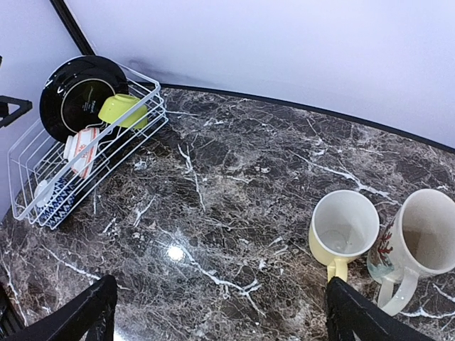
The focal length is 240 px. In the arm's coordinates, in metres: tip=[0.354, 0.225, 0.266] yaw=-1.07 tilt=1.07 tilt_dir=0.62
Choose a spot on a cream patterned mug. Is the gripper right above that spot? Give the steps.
Cream patterned mug: at (426, 238)
Where the gripper would land: (261, 312)
Gap right in the image ≈ 0.233 m
Gap up in the image ≈ 0.051 m
Image right, in the arm's axes = (cos(yaw), sin(yaw)) = (cos(-1.07), sin(-1.07)) = (0.480, -0.877)
Image up, in the arm's axes = (-sin(yaw), cos(yaw)) = (0.877, 0.480)
Move = gap right * image right + gap up * image up = 0.233 * (0.480, -0.877) + 0.051 * (0.877, 0.480) = (0.157, -0.180) m
New position = tip + move = (0.354, 0.225) + (0.157, -0.180) = (0.511, 0.045) m
Distance to move = sqrt(0.157^2 + (-0.180)^2) = 0.239 m
Lined up (within 0.02 m)? 0.239 >= 0.02, so no
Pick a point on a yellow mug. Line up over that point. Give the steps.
Yellow mug: at (343, 227)
Where the gripper would land: (261, 312)
Gap right in the image ≈ 0.127 m
Gap up in the image ≈ 0.103 m
Image right, in the arm's axes = (cos(yaw), sin(yaw)) = (cos(-1.07), sin(-1.07)) = (0.480, -0.877)
Image up, in the arm's axes = (-sin(yaw), cos(yaw)) = (0.877, 0.480)
Move = gap right * image right + gap up * image up = 0.127 * (0.480, -0.877) + 0.103 * (0.877, 0.480) = (0.151, -0.062) m
New position = tip + move = (0.354, 0.225) + (0.151, -0.062) = (0.505, 0.163) m
Distance to move = sqrt(0.151^2 + (-0.062)^2) = 0.163 m
Lined up before the move (within 0.02 m)? 0.163 >= 0.02, so no
